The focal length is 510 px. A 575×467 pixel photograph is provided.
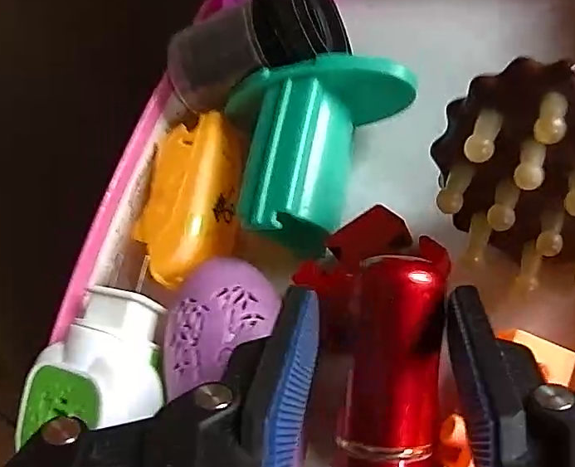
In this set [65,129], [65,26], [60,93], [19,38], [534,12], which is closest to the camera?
[534,12]

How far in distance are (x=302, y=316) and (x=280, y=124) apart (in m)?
0.08

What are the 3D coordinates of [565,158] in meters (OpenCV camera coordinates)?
(0.065, -0.017, 0.107)

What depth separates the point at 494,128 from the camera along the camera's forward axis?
11.4cm

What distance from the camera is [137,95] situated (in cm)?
27.3

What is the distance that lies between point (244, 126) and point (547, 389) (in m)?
0.15

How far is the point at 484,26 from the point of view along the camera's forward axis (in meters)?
0.19

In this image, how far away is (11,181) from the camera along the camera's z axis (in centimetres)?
29.3

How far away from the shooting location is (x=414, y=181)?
17.5 centimetres

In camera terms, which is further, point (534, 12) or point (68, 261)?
point (68, 261)

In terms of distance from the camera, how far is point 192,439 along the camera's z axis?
74 mm

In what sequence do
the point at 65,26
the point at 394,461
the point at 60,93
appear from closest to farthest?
the point at 394,461 < the point at 60,93 < the point at 65,26

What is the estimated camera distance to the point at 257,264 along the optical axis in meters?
0.18

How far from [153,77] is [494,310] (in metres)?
0.22

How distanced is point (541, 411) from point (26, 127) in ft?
1.12

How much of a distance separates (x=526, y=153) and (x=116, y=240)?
15.1cm

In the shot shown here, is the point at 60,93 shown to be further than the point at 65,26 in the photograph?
No

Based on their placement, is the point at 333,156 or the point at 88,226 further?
the point at 88,226

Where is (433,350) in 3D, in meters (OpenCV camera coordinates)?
(0.033, 0.028, 0.112)

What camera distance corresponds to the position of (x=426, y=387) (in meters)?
0.11

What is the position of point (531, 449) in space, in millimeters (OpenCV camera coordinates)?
(36, 36, 69)

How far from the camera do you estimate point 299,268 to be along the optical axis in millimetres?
160
